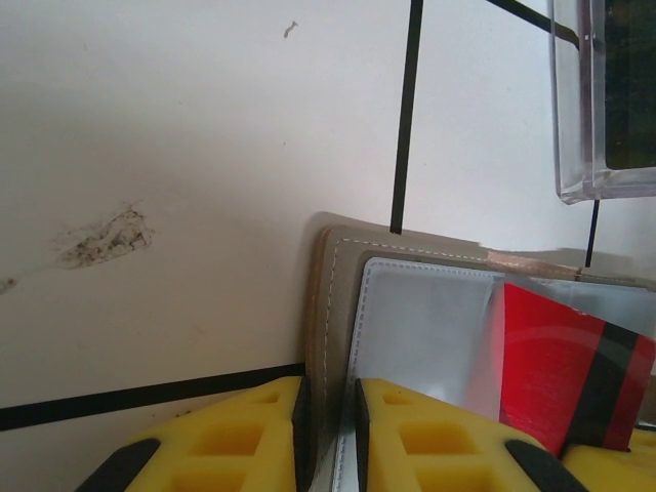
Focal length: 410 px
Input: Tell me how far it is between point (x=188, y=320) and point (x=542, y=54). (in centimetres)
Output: 13.0 centimetres
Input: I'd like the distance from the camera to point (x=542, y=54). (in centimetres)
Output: 12.6 centimetres
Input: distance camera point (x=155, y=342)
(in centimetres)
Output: 7.7 centimetres
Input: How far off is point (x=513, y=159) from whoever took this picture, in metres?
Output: 0.125 metres
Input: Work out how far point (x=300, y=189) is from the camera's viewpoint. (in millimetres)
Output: 88 millimetres
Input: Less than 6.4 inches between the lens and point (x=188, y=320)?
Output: yes
